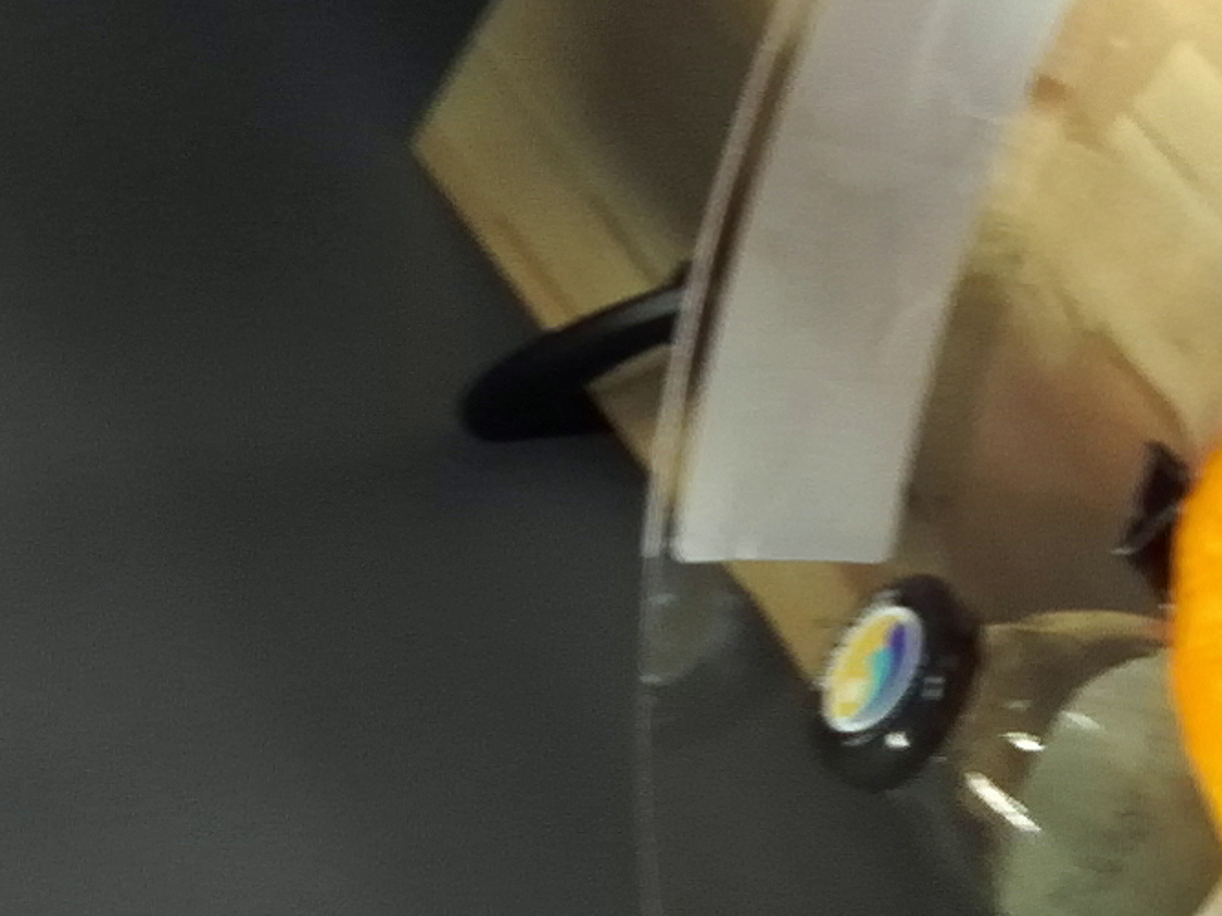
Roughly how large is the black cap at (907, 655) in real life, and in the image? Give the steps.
True span ~ 4.0 cm
Endpoints: (846, 778), (944, 583)
Span in the image = sqrt((944 - 846)**2 + (778 - 583)**2) = 218 px
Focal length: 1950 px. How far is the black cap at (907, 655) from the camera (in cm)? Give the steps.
Distance from the camera = focal length * true span / span in the image = 1950 * 4.0 / 218 = 35.8 cm
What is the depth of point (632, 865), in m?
0.543
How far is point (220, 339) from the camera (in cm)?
58.7
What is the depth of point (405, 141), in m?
0.692
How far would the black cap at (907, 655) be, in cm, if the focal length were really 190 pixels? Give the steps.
Distance from the camera = focal length * true span / span in the image = 190 * 4.0 / 218 = 3.5 cm
